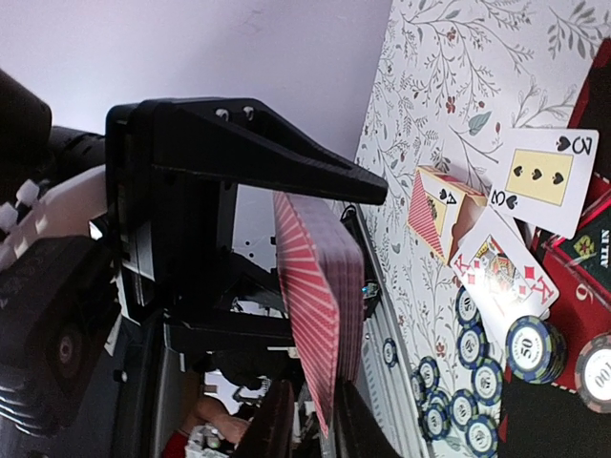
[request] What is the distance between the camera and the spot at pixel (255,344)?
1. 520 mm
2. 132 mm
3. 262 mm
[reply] 2. 132 mm
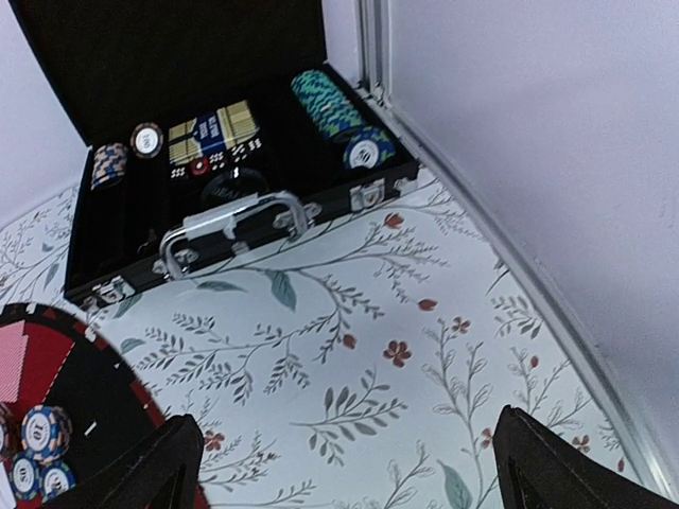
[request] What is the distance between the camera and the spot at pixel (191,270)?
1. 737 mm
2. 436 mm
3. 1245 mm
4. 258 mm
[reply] 4. 258 mm
